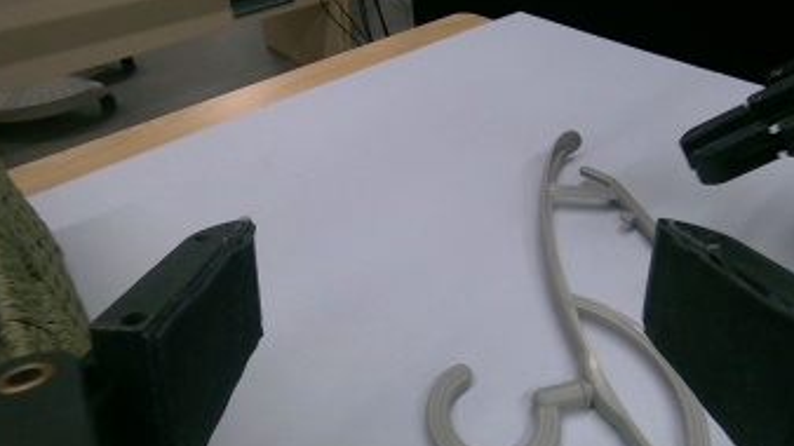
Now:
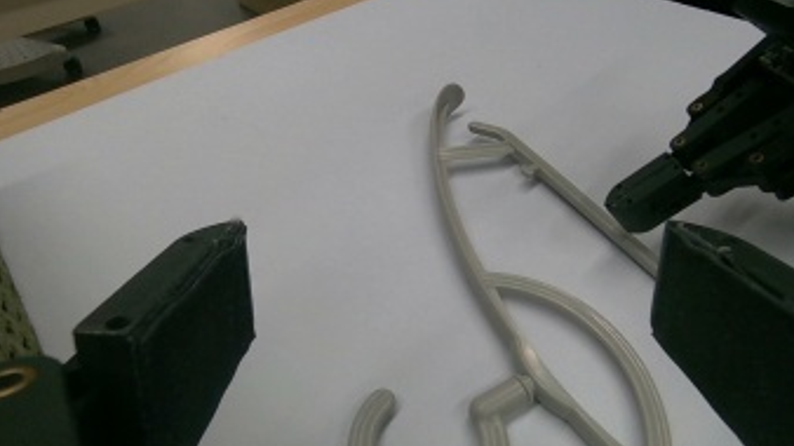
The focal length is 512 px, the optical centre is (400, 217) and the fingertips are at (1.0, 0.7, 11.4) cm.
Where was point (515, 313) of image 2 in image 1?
[588, 331]
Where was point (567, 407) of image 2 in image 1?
[618, 415]
